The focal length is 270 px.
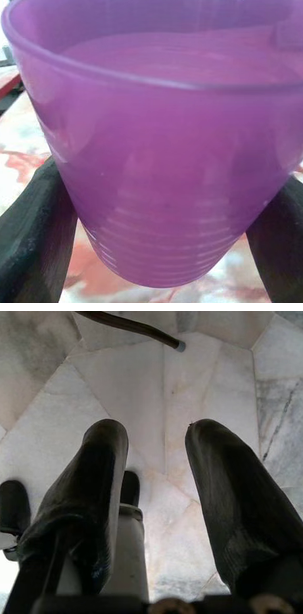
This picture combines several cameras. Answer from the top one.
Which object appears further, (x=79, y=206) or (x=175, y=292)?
(x=175, y=292)

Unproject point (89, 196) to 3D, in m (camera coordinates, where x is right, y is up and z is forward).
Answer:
(-0.015, -0.011, 0.064)

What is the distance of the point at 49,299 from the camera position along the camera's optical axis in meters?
0.063

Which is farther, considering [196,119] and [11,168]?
[11,168]

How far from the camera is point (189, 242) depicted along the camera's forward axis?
0.222 ft

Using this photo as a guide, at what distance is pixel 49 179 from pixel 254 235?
0.197 feet

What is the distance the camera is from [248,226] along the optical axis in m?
0.077

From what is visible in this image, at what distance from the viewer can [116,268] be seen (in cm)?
9.4

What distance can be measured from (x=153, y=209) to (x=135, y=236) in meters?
0.013

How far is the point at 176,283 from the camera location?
9.1 centimetres

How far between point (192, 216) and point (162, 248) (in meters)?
0.015

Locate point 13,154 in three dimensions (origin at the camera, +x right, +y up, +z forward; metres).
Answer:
(-0.168, -0.004, 0.317)

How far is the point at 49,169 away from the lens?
0.073 metres

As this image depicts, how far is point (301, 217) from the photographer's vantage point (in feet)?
0.207

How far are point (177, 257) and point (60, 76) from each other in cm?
5.5

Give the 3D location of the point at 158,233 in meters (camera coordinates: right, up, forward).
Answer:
(0.002, -0.019, 0.063)

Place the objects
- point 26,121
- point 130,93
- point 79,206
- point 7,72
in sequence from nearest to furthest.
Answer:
point 130,93 → point 79,206 → point 26,121 → point 7,72

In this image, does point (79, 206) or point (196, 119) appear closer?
point (196, 119)

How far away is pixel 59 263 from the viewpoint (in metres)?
0.067

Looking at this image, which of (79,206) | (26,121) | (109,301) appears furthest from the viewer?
(26,121)

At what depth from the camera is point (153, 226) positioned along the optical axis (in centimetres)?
6.2

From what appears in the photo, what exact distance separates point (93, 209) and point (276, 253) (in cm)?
4.8

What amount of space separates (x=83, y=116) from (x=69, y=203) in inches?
1.18
